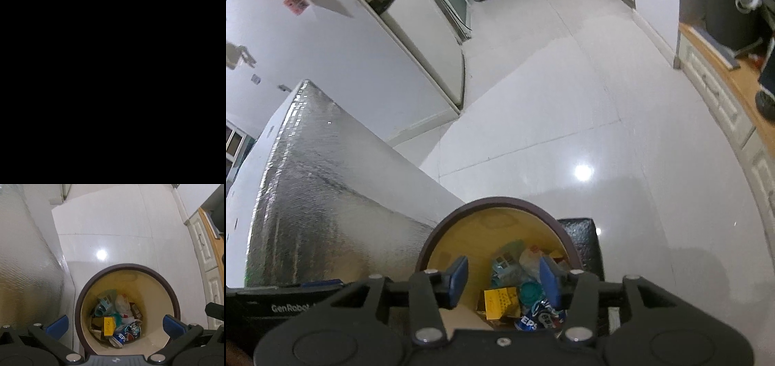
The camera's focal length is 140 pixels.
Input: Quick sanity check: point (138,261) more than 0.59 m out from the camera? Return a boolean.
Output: True
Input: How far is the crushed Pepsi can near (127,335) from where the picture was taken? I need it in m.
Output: Approx. 0.438 m.
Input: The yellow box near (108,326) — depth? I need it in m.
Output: Approx. 0.381 m.
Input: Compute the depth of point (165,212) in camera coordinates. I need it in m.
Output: Approx. 1.139 m.
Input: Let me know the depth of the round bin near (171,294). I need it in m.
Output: Approx. 0.330 m.
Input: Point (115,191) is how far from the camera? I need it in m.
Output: Approx. 1.111 m.
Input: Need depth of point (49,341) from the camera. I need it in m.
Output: Approx. 0.071 m.
